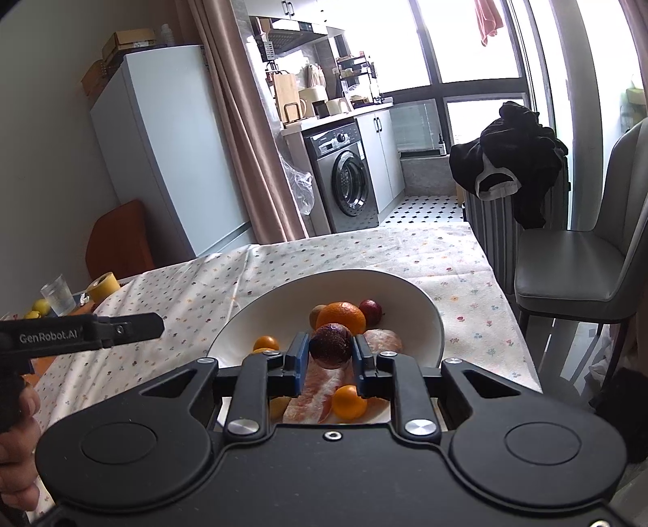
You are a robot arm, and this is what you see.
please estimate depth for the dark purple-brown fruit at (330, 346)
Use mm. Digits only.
127
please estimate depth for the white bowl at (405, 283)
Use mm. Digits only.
272
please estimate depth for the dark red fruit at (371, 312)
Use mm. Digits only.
272
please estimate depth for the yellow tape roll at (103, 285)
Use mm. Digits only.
525
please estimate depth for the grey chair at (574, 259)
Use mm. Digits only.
696
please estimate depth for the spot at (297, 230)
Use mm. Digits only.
1436
